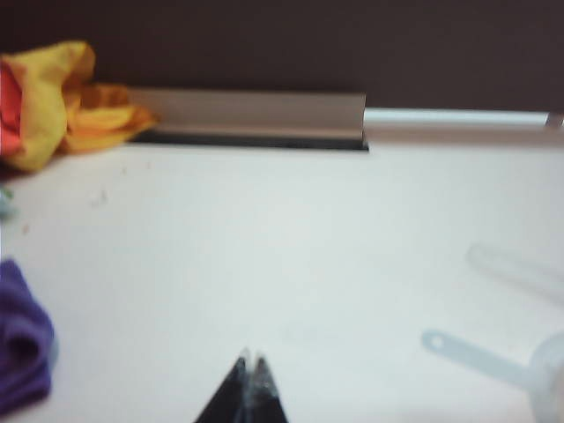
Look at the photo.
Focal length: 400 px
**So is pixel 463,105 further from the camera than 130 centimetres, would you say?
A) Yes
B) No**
B)

